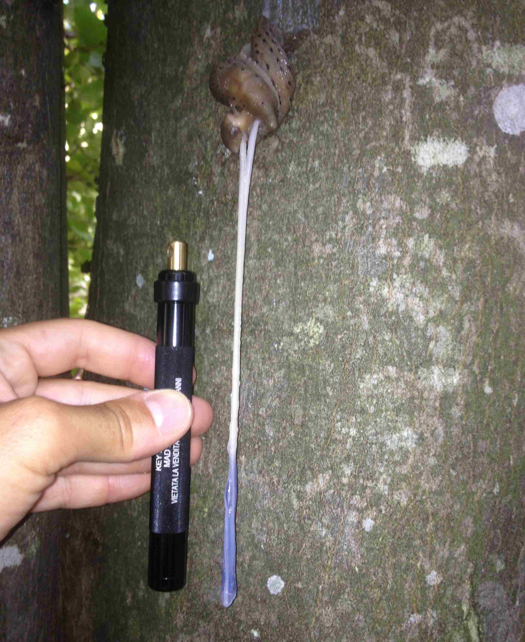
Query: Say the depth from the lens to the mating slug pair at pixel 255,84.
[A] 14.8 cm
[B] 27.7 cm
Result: B
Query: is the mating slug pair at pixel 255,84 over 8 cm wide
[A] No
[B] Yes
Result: A
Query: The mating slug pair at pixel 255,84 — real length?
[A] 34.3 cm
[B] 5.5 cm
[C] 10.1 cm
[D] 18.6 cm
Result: B
